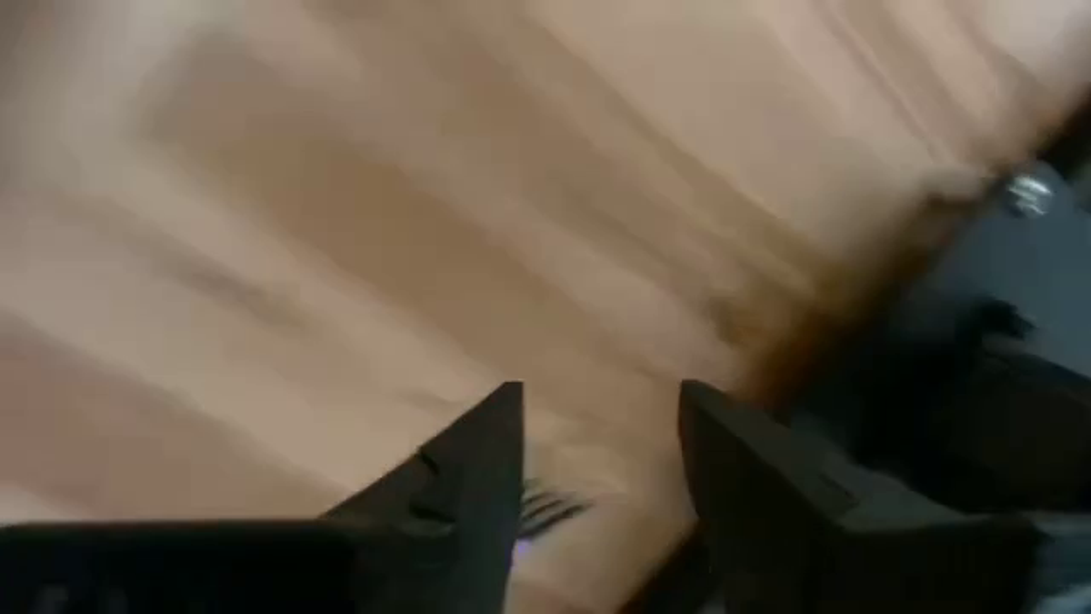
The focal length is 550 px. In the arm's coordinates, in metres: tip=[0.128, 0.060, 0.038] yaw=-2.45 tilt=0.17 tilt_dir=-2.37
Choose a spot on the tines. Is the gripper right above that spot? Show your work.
Tines: pixel (546, 509)
Where the gripper would land: (562, 308)
Gap right in the picture ≈ -0.006 m
Gap up in the picture ≈ -0.069 m
Picture right, in the arm's axes = (cos(yaw), sin(yaw)) = (cos(-2.45), sin(-2.45)) = (-0.770, -0.638)
Picture up, in the arm's axes = (-sin(yaw), cos(yaw)) = (0.638, -0.770)
Move = gap right × picture right + gap up × picture up = -0.006 × (-0.770, -0.638) + (-0.069) × (0.638, -0.770) = (-0.039, 0.057) m
Goal = tip + move = (0.128, 0.060) + (-0.039, 0.057) = (0.089, 0.117) m
Distance to move = √((-0.039)² + 0.057²) = 0.069 m
Lined up (within 0.02 m)? 0.069 ≥ 0.02, so no
